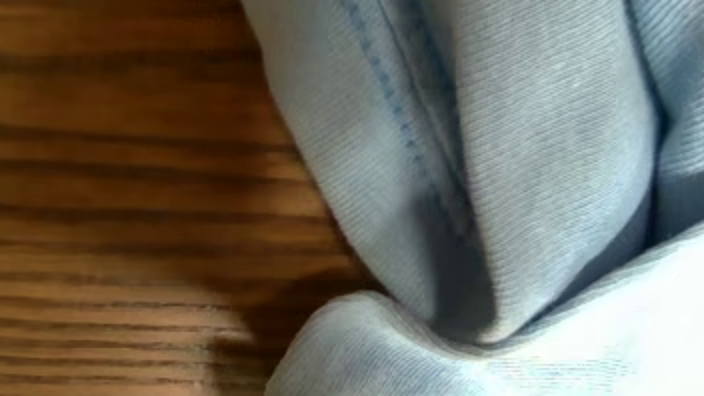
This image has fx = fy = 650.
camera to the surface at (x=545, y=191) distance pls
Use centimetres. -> It's 8.8 centimetres away.
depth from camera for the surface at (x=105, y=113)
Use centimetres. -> Close to 9.1 centimetres.
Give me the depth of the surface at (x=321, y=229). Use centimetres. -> Estimated at 10.2 centimetres.
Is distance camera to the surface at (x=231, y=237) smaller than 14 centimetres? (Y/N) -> Y.
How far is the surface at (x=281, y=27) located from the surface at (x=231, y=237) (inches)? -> Around 1.3 inches, point to point.
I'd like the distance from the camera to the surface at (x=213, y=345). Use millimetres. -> Estimated at 107 millimetres.
